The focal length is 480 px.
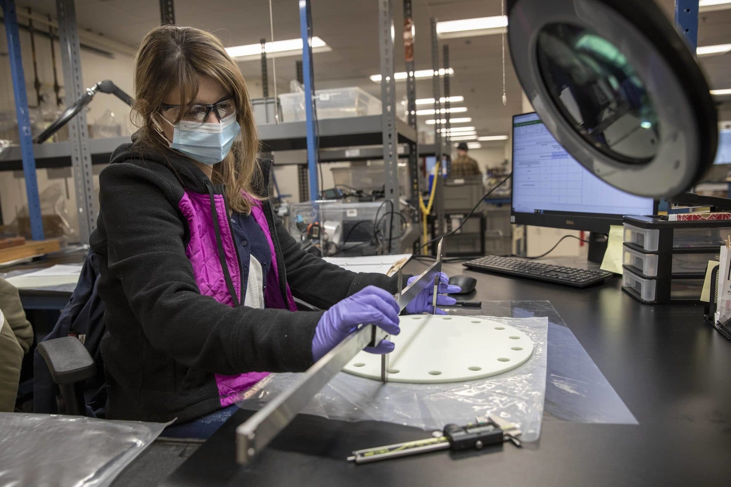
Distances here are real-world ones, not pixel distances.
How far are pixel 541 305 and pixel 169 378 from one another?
2.54 feet

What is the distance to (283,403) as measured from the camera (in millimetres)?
344

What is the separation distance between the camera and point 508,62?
0.51 m

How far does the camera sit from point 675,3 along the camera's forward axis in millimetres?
1247

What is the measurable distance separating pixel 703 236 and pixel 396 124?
3.78ft

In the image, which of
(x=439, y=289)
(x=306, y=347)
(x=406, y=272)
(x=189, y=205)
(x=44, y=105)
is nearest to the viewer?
(x=306, y=347)

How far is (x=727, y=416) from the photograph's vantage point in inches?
21.8

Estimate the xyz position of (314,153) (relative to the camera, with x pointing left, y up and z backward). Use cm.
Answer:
(21, 37, -196)

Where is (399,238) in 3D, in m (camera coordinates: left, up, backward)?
(-0.14, 0.02, -2.00)

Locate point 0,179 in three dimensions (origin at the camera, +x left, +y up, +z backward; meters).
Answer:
(2.85, 0.50, -3.74)

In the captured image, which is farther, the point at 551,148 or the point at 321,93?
the point at 321,93

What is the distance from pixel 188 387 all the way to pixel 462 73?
6503 mm

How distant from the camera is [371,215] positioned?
6.70ft

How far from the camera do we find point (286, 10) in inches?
156

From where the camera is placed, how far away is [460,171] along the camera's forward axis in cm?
657

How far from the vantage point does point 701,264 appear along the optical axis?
106 centimetres

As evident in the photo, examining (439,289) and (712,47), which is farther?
(712,47)

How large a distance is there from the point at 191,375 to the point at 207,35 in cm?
62

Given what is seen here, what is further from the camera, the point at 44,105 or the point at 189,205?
the point at 44,105

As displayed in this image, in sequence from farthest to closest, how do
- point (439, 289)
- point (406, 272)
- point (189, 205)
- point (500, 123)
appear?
point (500, 123) → point (406, 272) → point (439, 289) → point (189, 205)

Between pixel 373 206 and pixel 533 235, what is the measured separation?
3963 mm

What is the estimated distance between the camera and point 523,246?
5.17m

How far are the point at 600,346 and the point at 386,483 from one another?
52 cm
